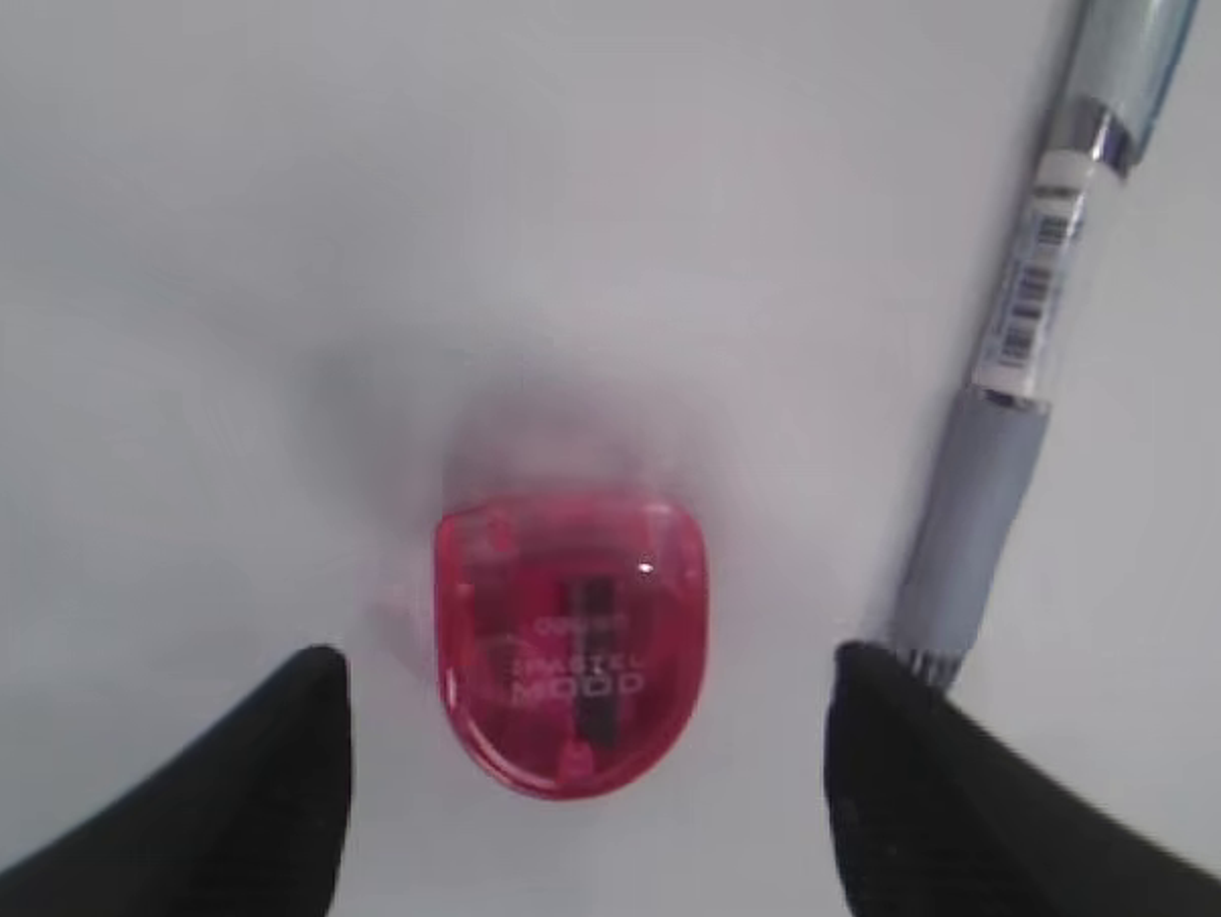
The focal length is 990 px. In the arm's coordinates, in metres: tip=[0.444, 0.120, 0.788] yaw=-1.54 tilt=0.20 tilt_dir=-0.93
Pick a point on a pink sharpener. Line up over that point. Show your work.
Pink sharpener: at (572, 646)
Where the gripper would land: (576, 672)
Gap right in the image ≈ -0.001 m
Gap up in the image ≈ 0.004 m
Image right, in the arm's axes = (cos(yaw), sin(yaw)) = (cos(-1.54), sin(-1.54)) = (0.031, -1.000)
Image up, in the arm's axes = (-sin(yaw), cos(yaw)) = (1.000, 0.031)
Move = gap right * image right + gap up * image up = -0.001 * (0.031, -1.000) + 0.004 * (1.000, 0.031) = (0.004, 0.001) m
Target = tip + move = (0.444, 0.120) + (0.004, 0.001) = (0.448, 0.121) m
Distance to move = sqrt(0.004^2 + 0.001^2) = 0.004 m
Lined up before the move (within 0.02 m)? 0.004 < 0.02, so yes
